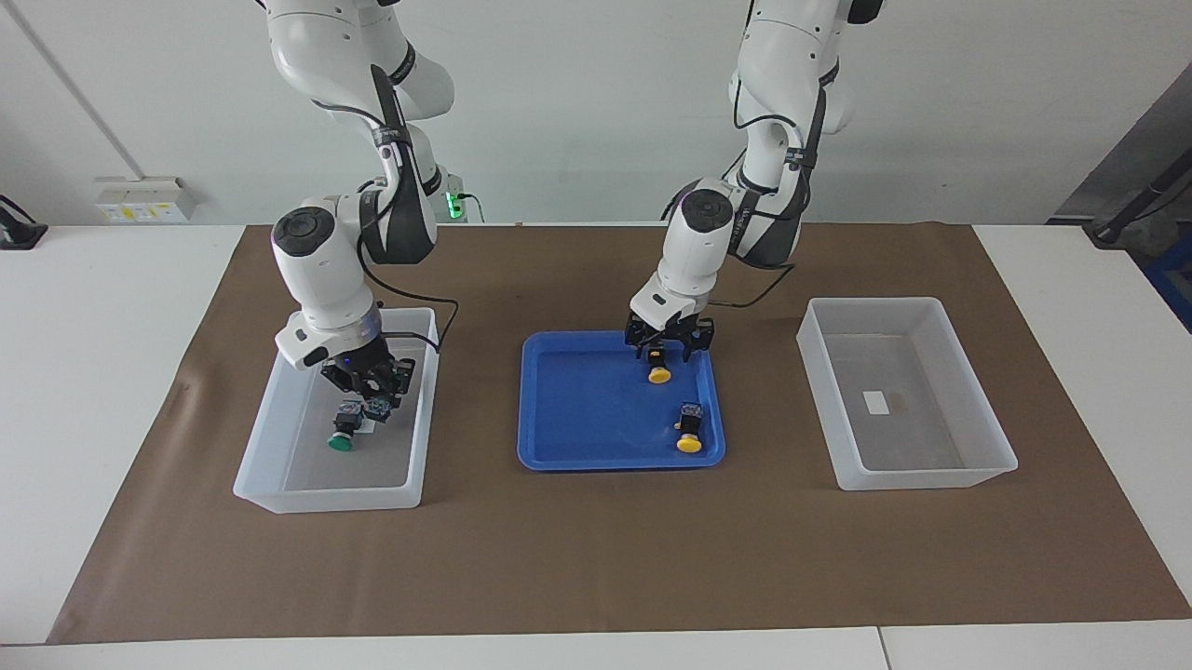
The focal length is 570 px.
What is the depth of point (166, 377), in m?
0.998
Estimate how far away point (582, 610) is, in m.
0.794
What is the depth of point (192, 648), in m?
0.760
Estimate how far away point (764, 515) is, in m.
0.881
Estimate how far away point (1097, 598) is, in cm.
82.6
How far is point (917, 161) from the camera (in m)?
1.926
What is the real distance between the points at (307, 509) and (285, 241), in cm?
43.5
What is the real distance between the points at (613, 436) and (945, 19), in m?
1.499
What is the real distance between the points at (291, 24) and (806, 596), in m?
1.008
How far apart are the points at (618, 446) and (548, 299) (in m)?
0.340
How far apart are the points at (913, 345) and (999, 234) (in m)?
0.422
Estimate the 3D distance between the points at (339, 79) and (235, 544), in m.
0.671
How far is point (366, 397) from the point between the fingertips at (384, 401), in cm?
3.3
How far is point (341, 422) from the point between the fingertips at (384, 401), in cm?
8.1
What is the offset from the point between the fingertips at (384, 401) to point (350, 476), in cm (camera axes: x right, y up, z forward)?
-4.5, -11.6, -2.0
